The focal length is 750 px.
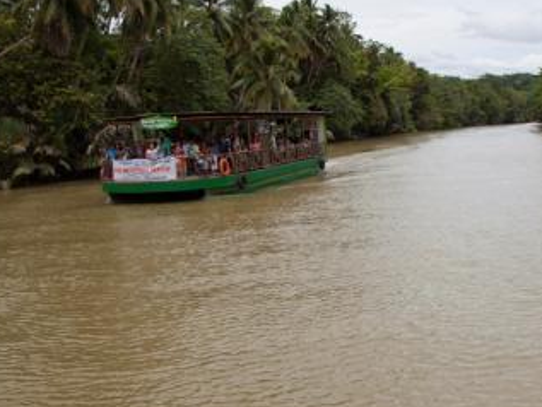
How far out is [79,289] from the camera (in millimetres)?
10876

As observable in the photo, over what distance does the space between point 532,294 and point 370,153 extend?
1466 inches

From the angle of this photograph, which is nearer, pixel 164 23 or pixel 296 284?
pixel 296 284

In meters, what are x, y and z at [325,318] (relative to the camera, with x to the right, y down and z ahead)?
(0.61, 1.27, 8.28)

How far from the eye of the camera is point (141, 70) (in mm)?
38451

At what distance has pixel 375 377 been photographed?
6.33 m

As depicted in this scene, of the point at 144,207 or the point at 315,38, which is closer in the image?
the point at 144,207

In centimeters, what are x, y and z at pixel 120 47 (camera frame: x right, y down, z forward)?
(-723, -759, 3733)

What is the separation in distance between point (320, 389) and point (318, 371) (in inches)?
16.4

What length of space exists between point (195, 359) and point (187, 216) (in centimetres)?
1129

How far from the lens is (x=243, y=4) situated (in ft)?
152

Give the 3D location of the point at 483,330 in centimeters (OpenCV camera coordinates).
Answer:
(210, 127, 731)

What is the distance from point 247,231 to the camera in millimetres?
15272

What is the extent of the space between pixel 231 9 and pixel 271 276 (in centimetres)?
3819

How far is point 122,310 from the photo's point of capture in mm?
9452

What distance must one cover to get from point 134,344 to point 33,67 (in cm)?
2678

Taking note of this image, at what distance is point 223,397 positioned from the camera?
6206mm

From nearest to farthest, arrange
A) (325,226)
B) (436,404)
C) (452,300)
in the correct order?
(436,404) < (452,300) < (325,226)

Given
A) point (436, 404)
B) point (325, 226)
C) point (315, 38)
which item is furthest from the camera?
point (315, 38)

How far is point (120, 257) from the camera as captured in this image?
13.3 m

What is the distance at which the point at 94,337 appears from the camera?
8.31m

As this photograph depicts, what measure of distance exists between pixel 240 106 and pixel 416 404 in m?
43.0

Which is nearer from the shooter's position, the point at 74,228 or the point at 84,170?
the point at 74,228
